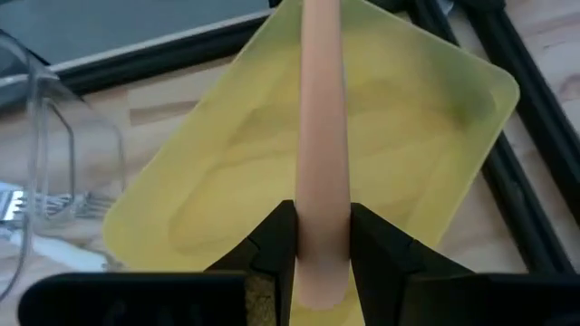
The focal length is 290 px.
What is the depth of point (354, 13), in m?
0.245
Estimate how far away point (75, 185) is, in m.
0.266
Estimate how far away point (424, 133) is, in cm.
26.7
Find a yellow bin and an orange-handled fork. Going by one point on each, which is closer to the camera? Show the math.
Yellow bin: pixel (435, 118), depth ≈ 26.8 cm
Orange-handled fork: pixel (323, 136), depth ≈ 10.2 cm
Compare the depths: 10.2 < 26.8
Closer to the camera: orange-handled fork
